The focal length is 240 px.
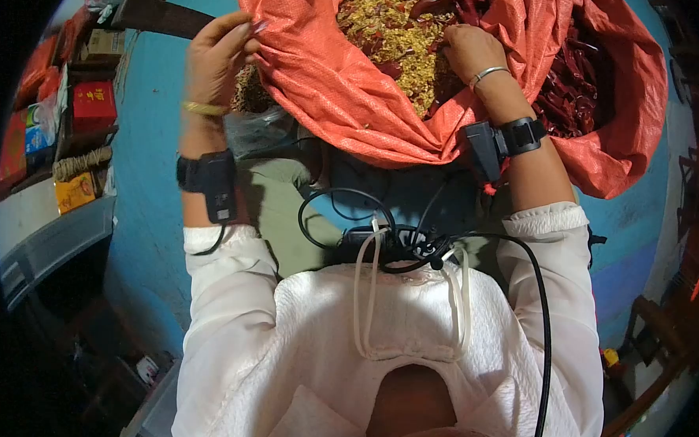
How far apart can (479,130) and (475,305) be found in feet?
0.61

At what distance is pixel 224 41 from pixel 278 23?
7.9cm

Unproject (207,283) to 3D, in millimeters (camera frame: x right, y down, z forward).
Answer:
(-160, 72, 231)

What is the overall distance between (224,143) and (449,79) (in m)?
0.31

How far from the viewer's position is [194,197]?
0.706 ft

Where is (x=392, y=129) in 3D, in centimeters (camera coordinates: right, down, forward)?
(5.0, -10.7, 27.5)

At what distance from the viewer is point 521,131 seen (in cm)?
19.6

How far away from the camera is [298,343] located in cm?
18.7

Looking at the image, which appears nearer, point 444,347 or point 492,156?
point 444,347

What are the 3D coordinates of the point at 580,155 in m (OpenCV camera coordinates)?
(0.331, -0.091, 0.220)

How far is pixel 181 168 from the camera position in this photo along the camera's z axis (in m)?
0.21

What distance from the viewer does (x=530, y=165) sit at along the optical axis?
7.89 inches

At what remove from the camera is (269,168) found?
1.263 ft

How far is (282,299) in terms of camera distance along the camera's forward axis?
0.705ft

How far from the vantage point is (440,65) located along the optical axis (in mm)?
275

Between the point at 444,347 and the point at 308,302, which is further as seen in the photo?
the point at 308,302

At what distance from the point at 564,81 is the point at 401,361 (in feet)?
1.54

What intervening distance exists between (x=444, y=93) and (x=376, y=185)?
0.41m

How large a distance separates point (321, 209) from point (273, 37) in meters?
0.54

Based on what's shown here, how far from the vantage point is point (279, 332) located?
0.18m
